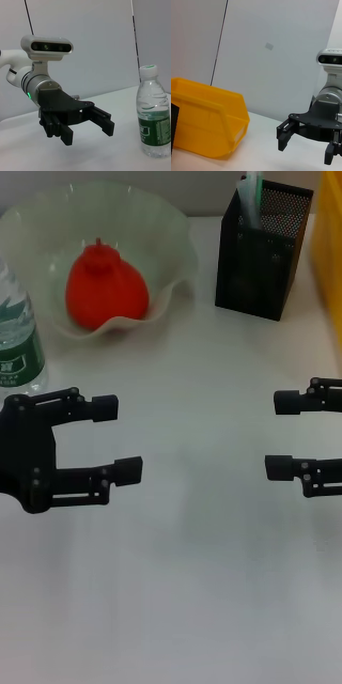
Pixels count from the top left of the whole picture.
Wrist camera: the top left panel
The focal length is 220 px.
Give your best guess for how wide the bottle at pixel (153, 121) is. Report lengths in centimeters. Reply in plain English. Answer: The estimated width of the bottle at pixel (153, 121) is 5.9 centimeters.
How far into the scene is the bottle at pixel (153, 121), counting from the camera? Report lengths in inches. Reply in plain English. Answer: Seen from the camera, the bottle at pixel (153, 121) lies at a depth of 15.8 inches.
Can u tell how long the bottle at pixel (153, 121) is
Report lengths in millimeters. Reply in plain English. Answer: The estimate for the length of the bottle at pixel (153, 121) is 179 millimeters.
